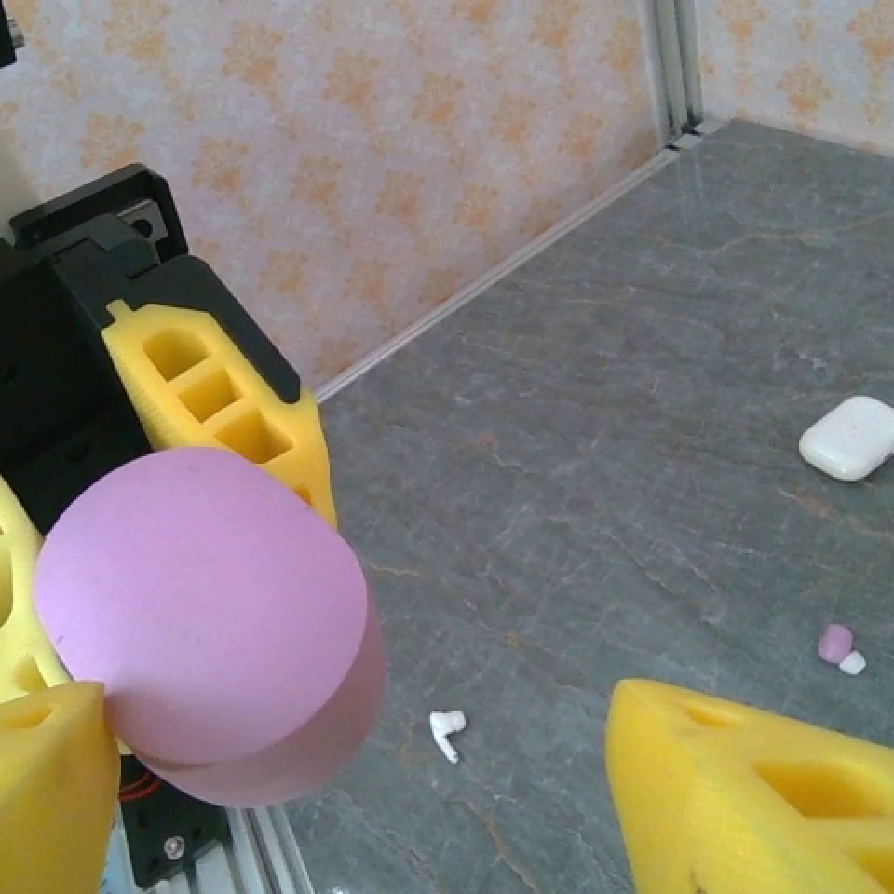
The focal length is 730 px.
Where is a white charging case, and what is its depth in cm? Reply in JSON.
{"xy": [855, 436], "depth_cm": 45.5}
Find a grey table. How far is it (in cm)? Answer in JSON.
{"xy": [658, 429], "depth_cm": 54.3}
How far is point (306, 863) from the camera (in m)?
0.45
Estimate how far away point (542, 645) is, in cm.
47.2
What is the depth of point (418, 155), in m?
0.73
